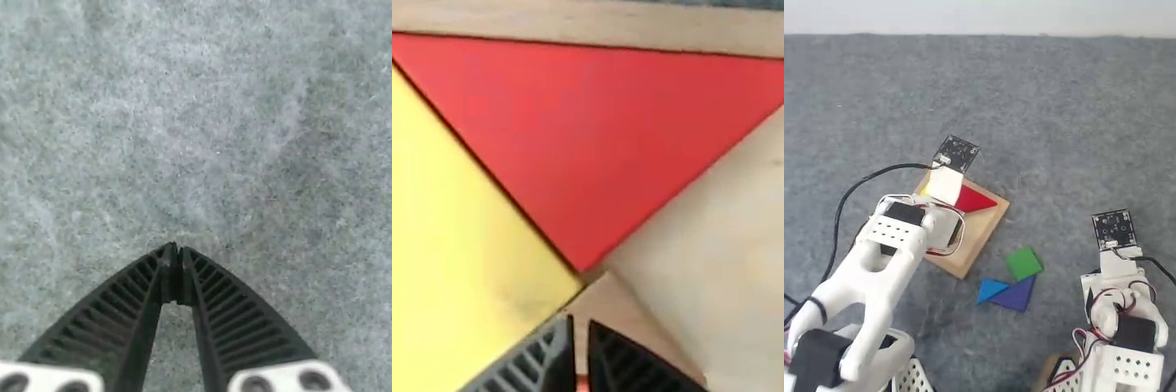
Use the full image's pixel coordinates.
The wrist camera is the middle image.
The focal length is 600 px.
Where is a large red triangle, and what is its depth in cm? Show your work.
Position in the image: (599, 133)
Endpoints: (584, 271), (599, 46)
Size in pixels = sqrt((599 - 584)^2 + (271 - 46)^2) = 225 px
Physical size ≈ 4.9 cm
Distance = focal length * physical size / size in pixels = 600 * 4.9 / 225 = 13.1 cm
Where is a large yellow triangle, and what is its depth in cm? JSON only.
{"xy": [439, 267], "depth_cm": 13.7}
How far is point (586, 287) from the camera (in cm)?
13.9
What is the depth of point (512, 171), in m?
0.134
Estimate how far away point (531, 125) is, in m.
0.133
